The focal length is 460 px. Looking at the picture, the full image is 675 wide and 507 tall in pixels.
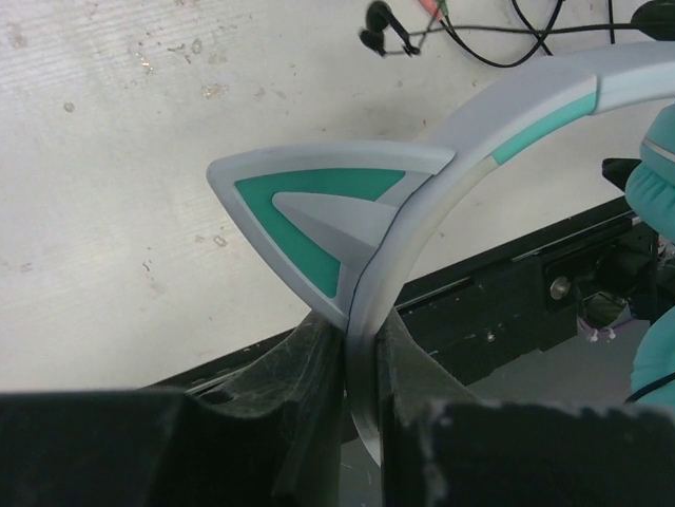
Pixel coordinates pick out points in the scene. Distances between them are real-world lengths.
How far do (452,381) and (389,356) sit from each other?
0.65 inches

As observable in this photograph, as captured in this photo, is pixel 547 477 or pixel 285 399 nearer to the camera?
pixel 547 477

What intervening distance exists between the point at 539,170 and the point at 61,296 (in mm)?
468

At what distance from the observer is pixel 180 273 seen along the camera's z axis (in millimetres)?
404

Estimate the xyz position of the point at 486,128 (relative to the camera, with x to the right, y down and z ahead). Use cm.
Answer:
(3.1, -2.6, 9.1)

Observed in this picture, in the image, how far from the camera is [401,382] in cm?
8.1

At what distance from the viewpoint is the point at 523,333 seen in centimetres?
55.0

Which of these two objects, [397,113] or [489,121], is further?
[397,113]

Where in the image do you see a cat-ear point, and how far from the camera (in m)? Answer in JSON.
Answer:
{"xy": [321, 211], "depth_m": 0.103}

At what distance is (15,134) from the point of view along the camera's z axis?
1.106ft

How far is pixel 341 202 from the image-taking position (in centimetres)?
10.2

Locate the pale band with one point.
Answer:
[521, 106]

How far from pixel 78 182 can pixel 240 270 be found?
0.466 feet

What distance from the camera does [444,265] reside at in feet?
1.589

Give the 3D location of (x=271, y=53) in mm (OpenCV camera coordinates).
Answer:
(-51, -158, 367)

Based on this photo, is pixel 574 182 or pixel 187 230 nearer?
pixel 187 230

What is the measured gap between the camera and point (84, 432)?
0.034 m

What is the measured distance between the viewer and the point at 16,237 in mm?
359
